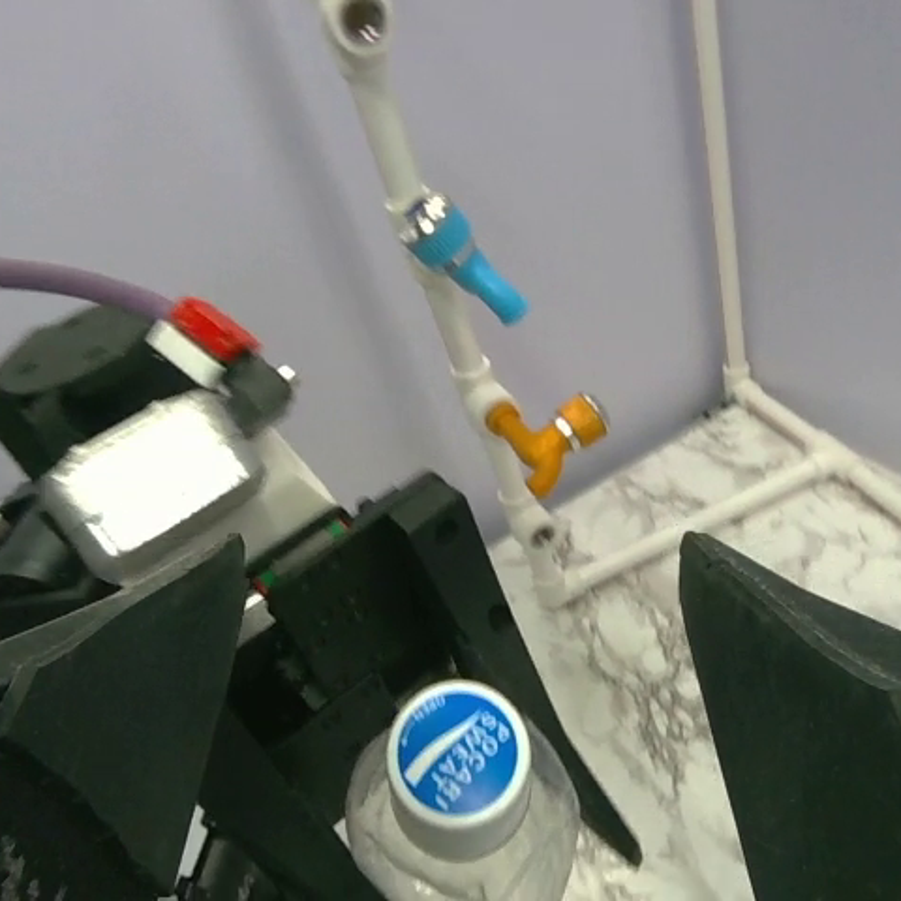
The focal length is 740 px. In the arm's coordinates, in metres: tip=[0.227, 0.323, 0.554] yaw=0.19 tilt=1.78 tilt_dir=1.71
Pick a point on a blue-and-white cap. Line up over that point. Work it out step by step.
Blue-and-white cap: pixel (458, 755)
Going straight down, the gripper lands at: (536, 758)
Gap right in the picture ≈ -0.008 m
Gap up in the picture ≈ -0.026 m
Picture right, in the arm's axes = (cos(yaw), sin(yaw)) = (cos(0.19), sin(0.19)) = (0.982, 0.189)
Picture up, in the arm's axes = (-sin(yaw), cos(yaw)) = (-0.189, 0.982)
Move = gap right · picture right + gap up · picture up = -0.008 · (0.982, 0.189) + (-0.026) · (-0.189, 0.982) = (-0.003, -0.027) m
Goal = tip + move = (0.227, 0.323) + (-0.003, -0.027) = (0.224, 0.296) m
Distance to move = √((-0.003)² + (-0.027)²) = 0.027 m
Lined up to begin with (within 0.02 m)? 0.027 ≥ 0.02, so no
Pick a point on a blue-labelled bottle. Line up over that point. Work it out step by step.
Blue-labelled bottle: pixel (464, 802)
Going straight down, the gripper lands at: (536, 758)
Gap right in the picture ≈ -0.007 m
Gap up in the picture ≈ -0.033 m
Picture right, in the arm's axes = (cos(yaw), sin(yaw)) = (cos(0.19), sin(0.19)) = (0.982, 0.189)
Picture up, in the arm's axes = (-sin(yaw), cos(yaw)) = (-0.189, 0.982)
Move = gap right · picture right + gap up · picture up = -0.007 · (0.982, 0.189) + (-0.033) · (-0.189, 0.982) = (-0.001, -0.034) m
Goal = tip + move = (0.227, 0.323) + (-0.001, -0.034) = (0.226, 0.289) m
Distance to move = √((-0.001)² + (-0.034)²) = 0.034 m
Lined up to begin with (within 0.02 m)? 0.034 ≥ 0.02, so no
